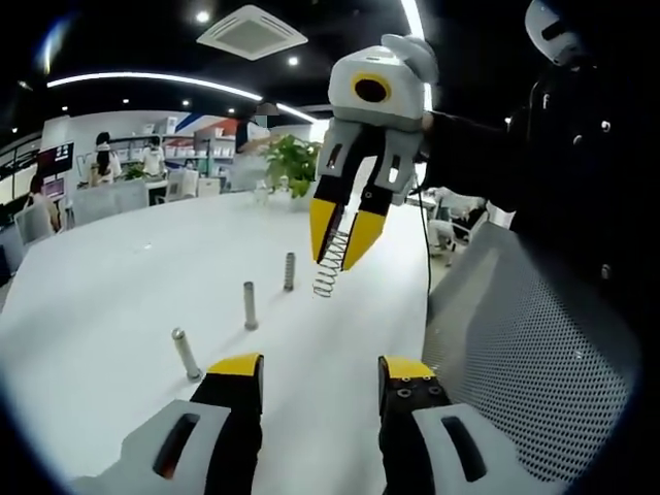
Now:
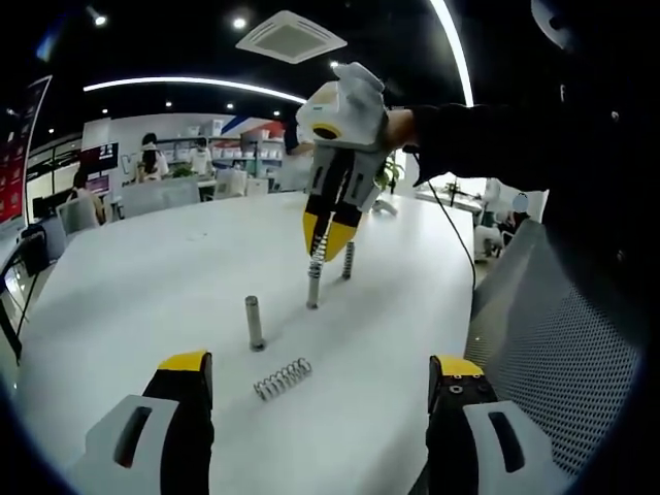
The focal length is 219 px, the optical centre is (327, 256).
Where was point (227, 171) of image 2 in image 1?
[179, 171]
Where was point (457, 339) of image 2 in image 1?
[414, 351]
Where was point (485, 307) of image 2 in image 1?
[442, 312]
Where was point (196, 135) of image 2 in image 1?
[150, 133]
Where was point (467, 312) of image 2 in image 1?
[424, 319]
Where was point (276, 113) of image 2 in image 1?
[231, 111]
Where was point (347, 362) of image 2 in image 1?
[292, 387]
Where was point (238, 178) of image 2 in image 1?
[190, 178]
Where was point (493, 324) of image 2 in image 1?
[453, 332]
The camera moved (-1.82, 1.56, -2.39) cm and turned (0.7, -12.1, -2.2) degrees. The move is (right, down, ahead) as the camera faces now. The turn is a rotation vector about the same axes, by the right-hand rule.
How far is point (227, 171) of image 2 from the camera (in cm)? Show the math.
Match in image 1: (179, 171)
Lens distortion: too large to triangulate
Depth: about 259.2 cm
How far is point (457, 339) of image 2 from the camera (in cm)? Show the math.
Match in image 1: (414, 351)
Lens distortion: too large to triangulate
Depth: about 22.0 cm
